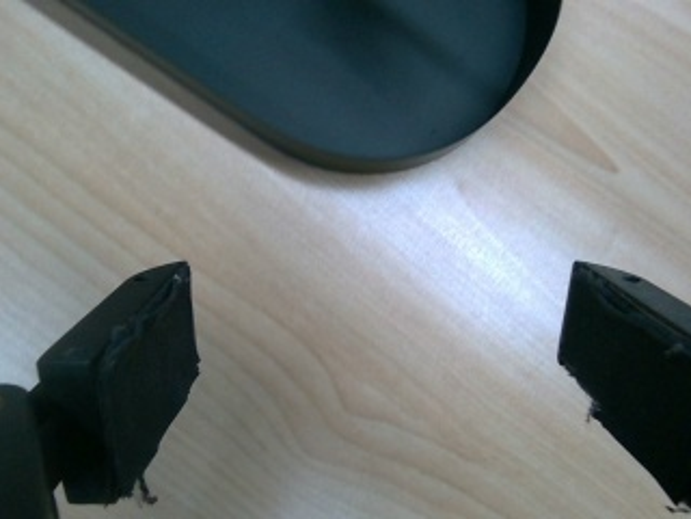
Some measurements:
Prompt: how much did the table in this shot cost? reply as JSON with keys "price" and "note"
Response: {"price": null, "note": "can't tell the price from a photo"}

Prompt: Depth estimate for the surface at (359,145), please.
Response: 0.210 m

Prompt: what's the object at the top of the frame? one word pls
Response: Tray

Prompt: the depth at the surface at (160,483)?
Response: 0.198 m

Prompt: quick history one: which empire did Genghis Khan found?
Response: The Mongol Empire

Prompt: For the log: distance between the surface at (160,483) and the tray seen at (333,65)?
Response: 0.197 m

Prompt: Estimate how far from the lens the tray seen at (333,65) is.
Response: 0.210 m

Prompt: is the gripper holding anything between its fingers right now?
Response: No, the gap is empty.

